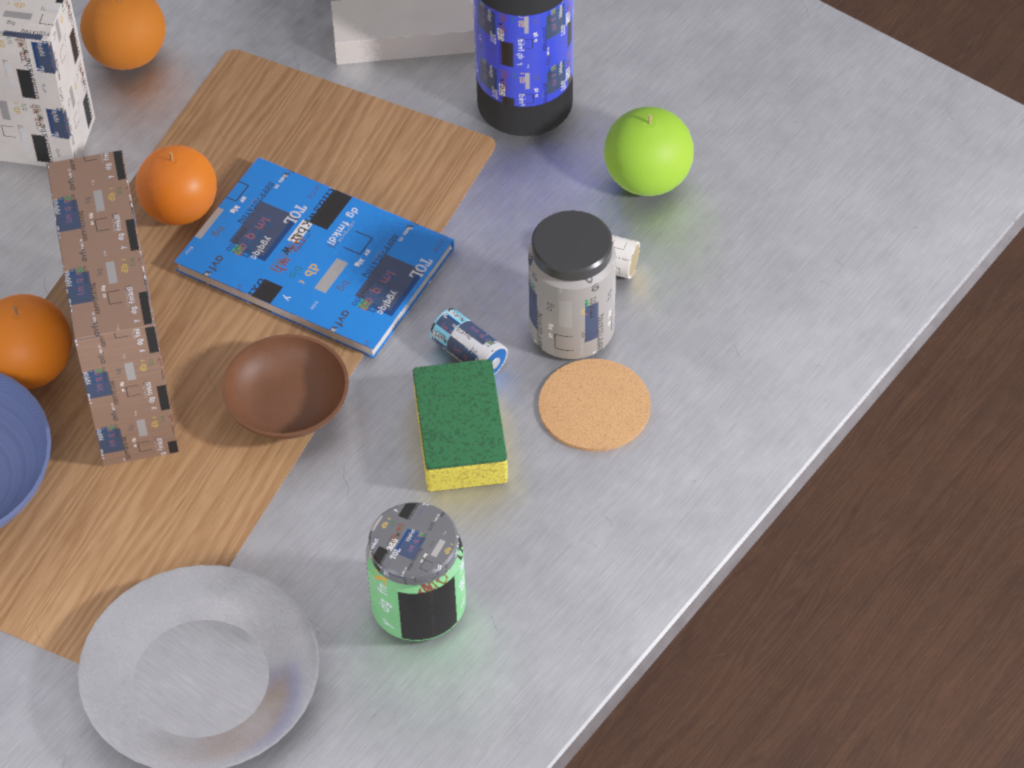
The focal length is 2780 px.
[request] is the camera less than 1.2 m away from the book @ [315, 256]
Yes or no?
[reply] no
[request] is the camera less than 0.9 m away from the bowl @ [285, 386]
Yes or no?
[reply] no
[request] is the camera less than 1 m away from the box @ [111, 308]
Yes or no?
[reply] no
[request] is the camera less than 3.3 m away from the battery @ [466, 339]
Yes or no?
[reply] yes
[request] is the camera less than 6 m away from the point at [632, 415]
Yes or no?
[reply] yes
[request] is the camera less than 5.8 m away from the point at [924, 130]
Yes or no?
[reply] yes
